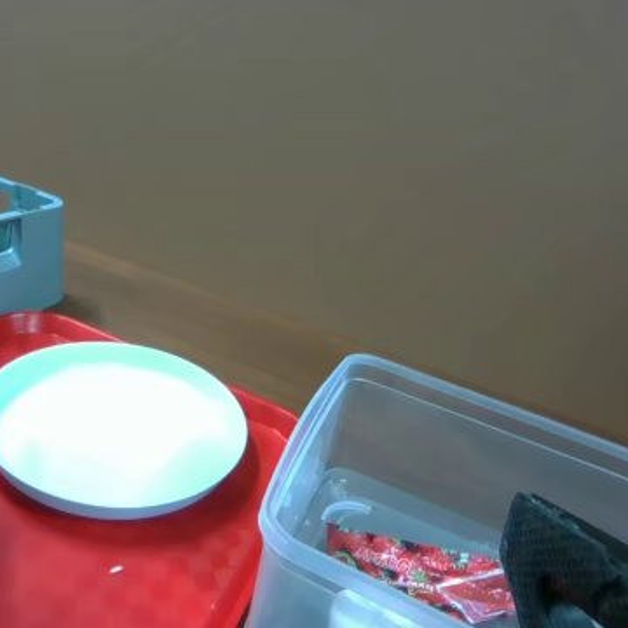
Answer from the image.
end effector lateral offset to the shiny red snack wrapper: right by 12.5 cm
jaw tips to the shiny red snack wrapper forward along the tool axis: 15.9 cm
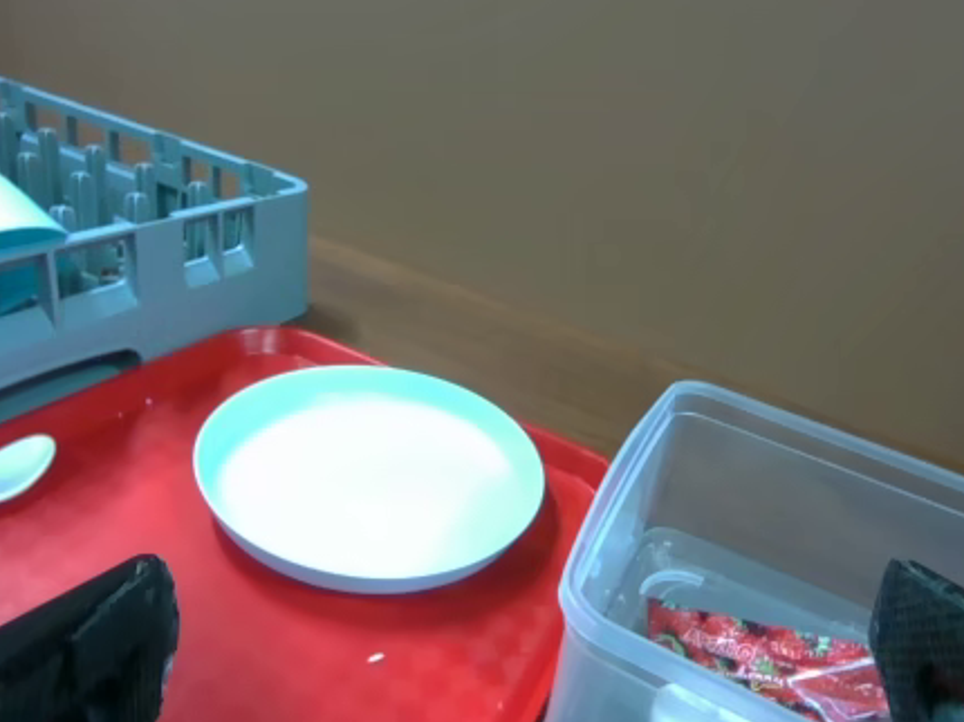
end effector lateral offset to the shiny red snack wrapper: right by 12.5 cm
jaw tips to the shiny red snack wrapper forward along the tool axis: 15.9 cm
